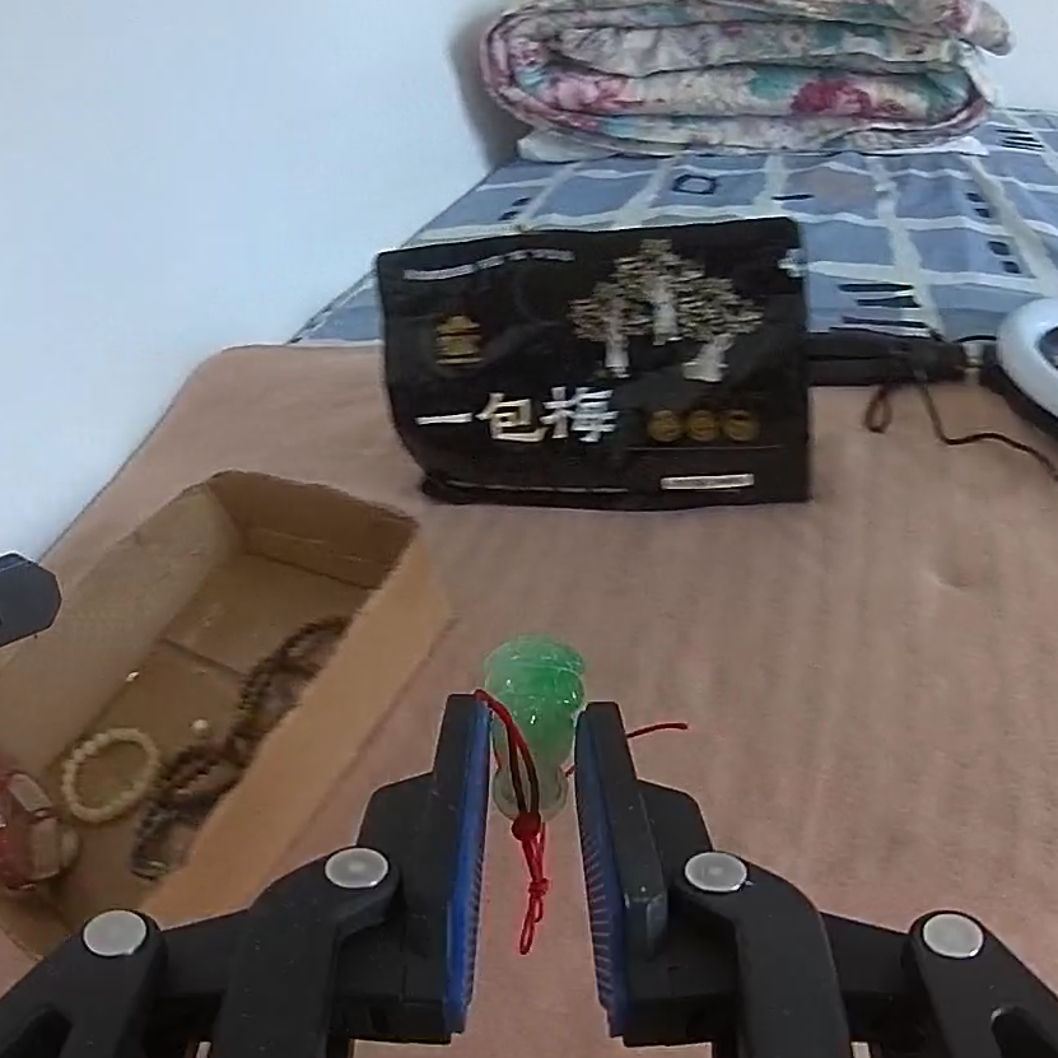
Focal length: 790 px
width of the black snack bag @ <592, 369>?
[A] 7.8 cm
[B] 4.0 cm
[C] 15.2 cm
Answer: C
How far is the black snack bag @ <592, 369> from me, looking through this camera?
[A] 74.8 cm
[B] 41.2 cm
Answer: B
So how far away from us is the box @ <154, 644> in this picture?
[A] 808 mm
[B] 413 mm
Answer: B
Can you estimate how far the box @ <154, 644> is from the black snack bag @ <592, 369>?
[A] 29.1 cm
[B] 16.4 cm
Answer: A
